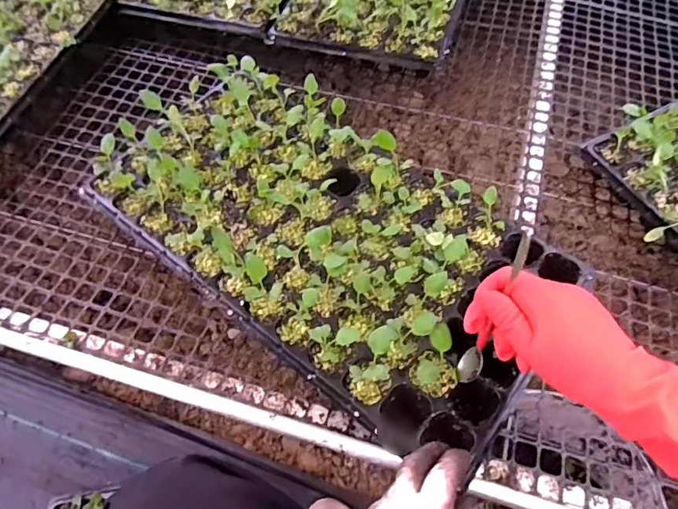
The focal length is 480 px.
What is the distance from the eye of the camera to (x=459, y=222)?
0.536 m

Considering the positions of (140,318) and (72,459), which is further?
(72,459)

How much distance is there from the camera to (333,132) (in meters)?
0.551

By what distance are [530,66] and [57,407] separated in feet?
3.144

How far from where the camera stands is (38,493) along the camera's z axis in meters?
0.793

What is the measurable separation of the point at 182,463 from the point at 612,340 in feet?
1.117

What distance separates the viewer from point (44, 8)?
28.59 inches

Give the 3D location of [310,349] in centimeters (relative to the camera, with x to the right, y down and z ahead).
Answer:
(-2.6, 9.1, 46.4)

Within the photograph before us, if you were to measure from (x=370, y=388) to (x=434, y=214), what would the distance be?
21.2 cm

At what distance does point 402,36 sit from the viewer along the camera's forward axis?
0.698 meters

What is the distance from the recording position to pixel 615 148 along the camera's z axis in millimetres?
585

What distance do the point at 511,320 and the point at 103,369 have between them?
367 mm

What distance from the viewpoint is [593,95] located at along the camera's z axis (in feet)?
2.241

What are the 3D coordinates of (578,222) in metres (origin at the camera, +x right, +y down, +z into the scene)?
(0.508, -0.069, 1.009)

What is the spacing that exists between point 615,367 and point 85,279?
52.9 cm

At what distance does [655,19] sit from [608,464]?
72.6 centimetres

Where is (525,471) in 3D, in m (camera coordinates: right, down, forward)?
(0.170, 0.197, 0.436)

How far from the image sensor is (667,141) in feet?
1.768

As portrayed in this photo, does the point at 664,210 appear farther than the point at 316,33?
No

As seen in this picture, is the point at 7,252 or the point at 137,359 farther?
the point at 7,252

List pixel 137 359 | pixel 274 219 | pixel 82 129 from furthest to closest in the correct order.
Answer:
pixel 82 129
pixel 274 219
pixel 137 359

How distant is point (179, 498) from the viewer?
371 millimetres

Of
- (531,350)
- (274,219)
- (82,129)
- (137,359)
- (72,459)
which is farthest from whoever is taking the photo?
(72,459)
